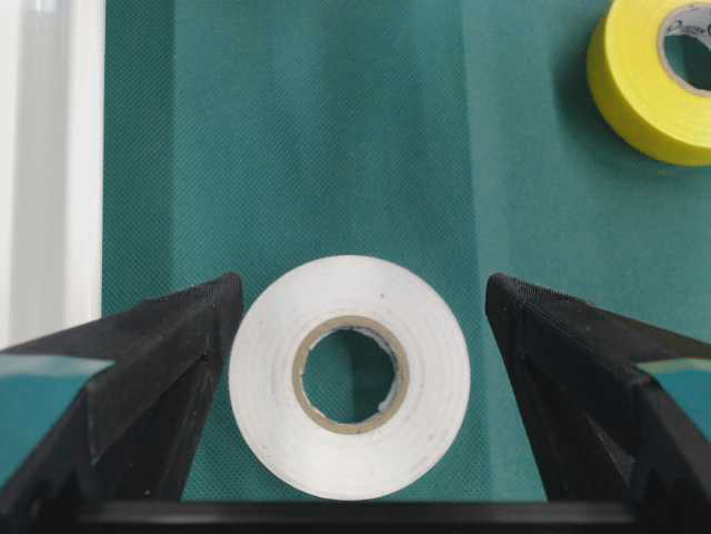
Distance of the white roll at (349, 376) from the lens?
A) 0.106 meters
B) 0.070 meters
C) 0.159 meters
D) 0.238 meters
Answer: D
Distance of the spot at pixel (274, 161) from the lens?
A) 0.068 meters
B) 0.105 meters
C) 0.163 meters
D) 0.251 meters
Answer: D
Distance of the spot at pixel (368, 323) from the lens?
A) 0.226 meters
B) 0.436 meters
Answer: A
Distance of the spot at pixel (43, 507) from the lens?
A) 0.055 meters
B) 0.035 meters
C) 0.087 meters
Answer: C
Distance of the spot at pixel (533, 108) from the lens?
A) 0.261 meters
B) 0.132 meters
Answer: A
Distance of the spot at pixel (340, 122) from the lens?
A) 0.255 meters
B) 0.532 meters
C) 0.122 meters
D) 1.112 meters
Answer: A
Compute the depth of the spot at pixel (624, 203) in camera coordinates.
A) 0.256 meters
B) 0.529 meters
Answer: A
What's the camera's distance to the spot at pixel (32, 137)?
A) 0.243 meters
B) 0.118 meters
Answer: A
